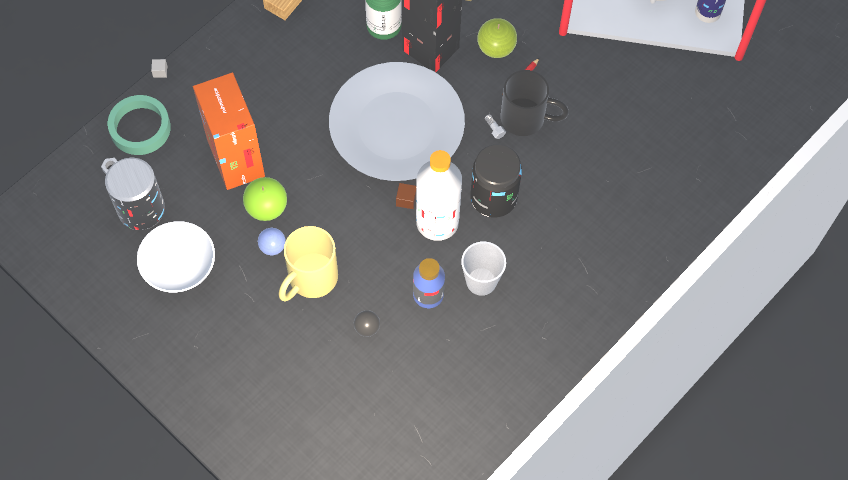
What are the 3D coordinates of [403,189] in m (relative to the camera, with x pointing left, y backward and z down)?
(0.032, -2.222, -0.079)

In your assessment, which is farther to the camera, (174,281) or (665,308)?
(174,281)

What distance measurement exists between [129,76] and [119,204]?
4.013 ft

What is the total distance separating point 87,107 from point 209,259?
1.215 metres

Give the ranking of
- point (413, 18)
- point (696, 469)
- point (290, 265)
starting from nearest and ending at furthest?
point (290, 265) < point (413, 18) < point (696, 469)

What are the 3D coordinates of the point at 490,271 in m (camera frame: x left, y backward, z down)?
(-0.103, -2.191, 0.049)

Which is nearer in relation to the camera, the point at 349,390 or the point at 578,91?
the point at 349,390

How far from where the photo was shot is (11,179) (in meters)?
3.182

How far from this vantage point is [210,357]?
2.133m

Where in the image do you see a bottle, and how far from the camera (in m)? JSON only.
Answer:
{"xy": [428, 283], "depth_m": 2.096}

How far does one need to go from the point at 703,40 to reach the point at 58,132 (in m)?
1.567

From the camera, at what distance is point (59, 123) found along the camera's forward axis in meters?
3.243

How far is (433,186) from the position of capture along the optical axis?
6.796 feet

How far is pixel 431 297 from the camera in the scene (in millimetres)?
2130

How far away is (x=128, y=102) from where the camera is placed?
228.6 cm

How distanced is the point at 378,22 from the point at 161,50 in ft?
3.749

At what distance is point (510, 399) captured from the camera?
2.110m

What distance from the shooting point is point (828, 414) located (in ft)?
9.754
